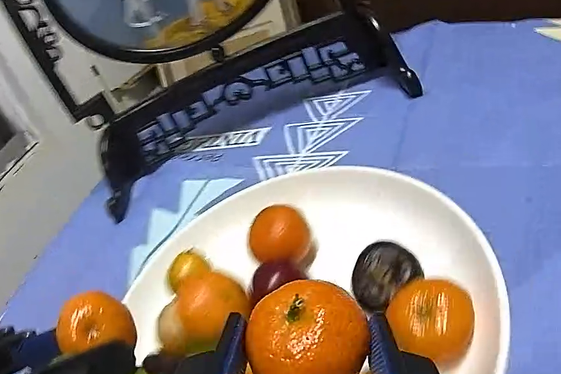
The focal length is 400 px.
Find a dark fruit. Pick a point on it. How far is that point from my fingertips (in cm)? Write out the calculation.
Where the fingertips would meet: at (312, 333), depth ≈ 12.9 cm
Dark fruit: at (272, 274), depth ≈ 22.8 cm
Ahead = object depth − fingertip depth = 22.8 − 12.9 = 9.9 cm
Right of the fingertips ≈ -2.3 cm
Down from the fingertips ≈ -0.7 cm
Straight-line distance = √(ahead² + right² + down²) = √(9.9² + (-2.3)² + (-0.7)²) = 10.2 cm
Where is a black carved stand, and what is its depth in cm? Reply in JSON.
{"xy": [343, 45], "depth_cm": 43.9}
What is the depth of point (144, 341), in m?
0.26
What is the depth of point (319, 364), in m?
0.11
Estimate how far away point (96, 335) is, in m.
0.16
